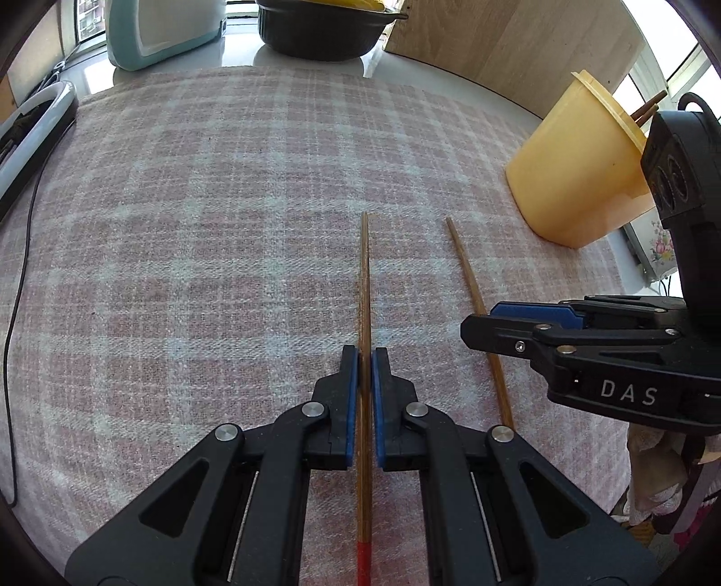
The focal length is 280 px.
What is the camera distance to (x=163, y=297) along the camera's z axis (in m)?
0.11

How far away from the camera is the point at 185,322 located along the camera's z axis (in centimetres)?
10.9

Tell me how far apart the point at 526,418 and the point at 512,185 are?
20.3cm

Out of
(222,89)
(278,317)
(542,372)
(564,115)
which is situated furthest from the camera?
(222,89)

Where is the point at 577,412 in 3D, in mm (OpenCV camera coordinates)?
(177, 105, 159)

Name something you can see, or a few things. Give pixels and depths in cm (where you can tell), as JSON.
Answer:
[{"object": "checked cloth", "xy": [203, 225], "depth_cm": 12.8}, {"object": "teal appliance", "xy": [167, 26]}, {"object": "wooden board", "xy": [517, 45]}, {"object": "yellow utensil tub", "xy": [580, 172], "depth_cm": 14.9}, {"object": "black pot", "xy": [325, 26]}]

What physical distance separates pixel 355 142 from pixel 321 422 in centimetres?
18.3

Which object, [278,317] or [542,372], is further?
[278,317]

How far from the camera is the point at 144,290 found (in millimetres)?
106

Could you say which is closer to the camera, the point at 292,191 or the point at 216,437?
the point at 216,437

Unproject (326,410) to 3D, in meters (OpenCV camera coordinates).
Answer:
(-0.011, 0.038, 0.077)

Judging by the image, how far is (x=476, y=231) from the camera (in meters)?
0.19

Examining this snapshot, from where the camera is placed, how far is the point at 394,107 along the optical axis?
0.734 feet

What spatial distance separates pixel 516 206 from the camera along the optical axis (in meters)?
0.22

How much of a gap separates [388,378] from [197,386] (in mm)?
83

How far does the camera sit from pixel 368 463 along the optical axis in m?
0.11

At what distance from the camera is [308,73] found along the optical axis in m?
0.21

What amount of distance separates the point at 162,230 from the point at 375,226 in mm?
122
